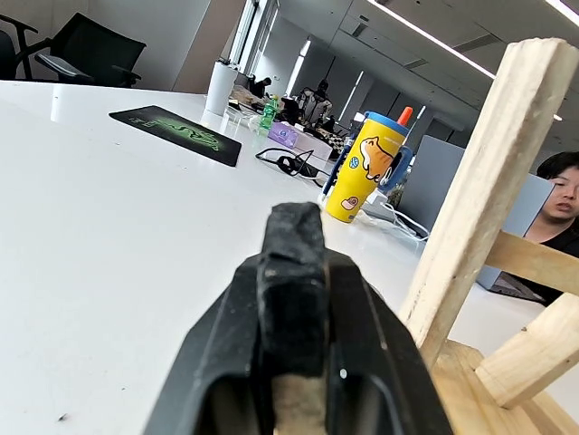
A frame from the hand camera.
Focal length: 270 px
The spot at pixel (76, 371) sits 0.14m from the camera.
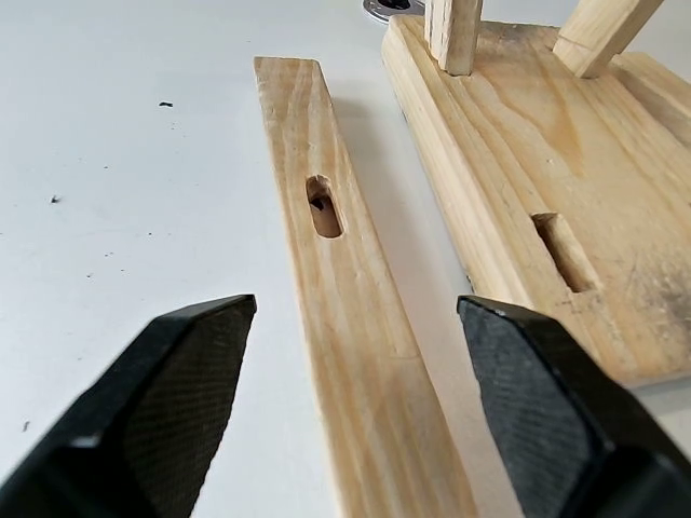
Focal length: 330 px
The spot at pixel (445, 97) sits 0.17m from the camera.
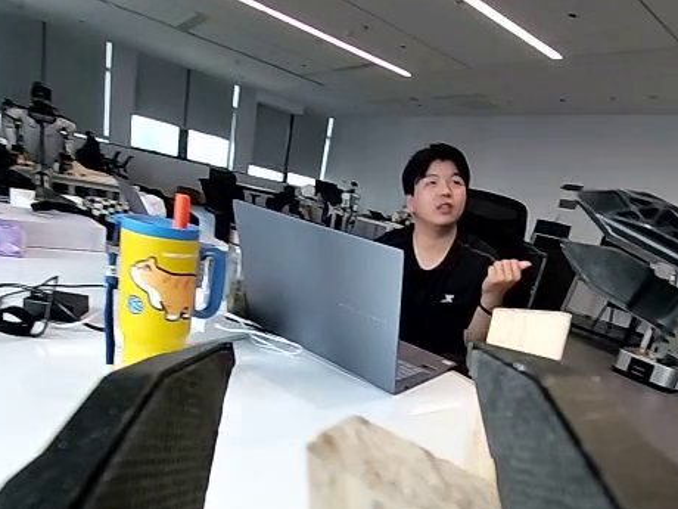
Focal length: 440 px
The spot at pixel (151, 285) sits 0.50m from the camera.
